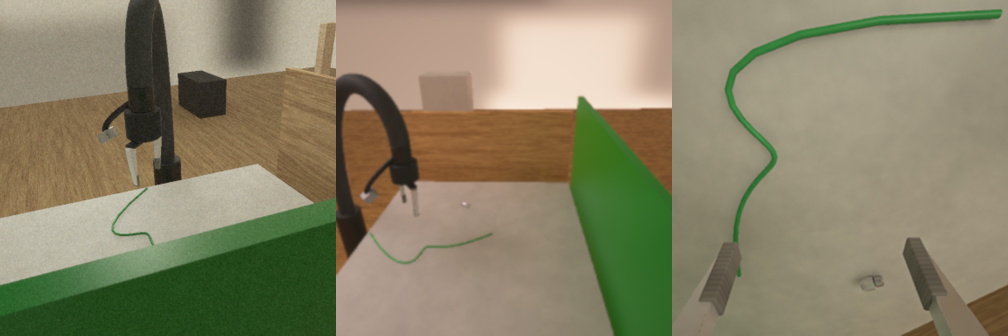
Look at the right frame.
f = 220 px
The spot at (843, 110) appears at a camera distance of 203 millimetres.
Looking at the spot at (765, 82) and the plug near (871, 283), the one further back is the plug near (871, 283).
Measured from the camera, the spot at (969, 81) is 204 millimetres away.
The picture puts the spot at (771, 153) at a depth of 211 millimetres.
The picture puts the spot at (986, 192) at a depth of 276 millimetres.
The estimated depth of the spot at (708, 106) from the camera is 186 millimetres.
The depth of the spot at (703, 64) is 169 millimetres.
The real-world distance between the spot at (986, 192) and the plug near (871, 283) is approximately 194 millimetres.
